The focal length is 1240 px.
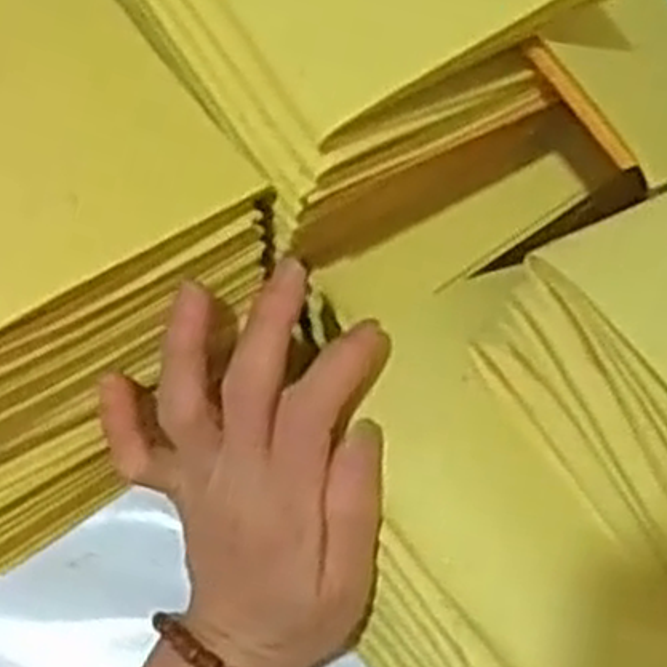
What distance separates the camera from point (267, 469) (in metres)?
0.410

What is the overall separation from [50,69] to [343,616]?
0.742ft

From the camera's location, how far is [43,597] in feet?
1.623

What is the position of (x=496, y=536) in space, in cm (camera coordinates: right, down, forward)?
(5.2, 6.5, 40.2)

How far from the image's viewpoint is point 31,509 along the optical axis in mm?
465

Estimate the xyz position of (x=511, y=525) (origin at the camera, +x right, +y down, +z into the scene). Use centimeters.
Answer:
(5.7, 6.1, 40.1)

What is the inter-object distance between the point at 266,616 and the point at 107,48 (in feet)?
0.721

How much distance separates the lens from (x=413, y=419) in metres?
0.423

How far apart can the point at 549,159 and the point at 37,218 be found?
0.654ft

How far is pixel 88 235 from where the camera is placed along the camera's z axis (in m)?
0.471

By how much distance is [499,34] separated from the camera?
15.19 inches

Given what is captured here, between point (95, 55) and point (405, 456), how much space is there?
19.3 centimetres

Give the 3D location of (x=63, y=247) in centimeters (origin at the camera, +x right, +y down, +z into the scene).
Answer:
(-10.2, -3.2, 46.3)

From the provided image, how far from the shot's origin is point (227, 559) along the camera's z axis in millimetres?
435

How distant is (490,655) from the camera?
39.4 centimetres

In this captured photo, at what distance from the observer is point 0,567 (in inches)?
19.24
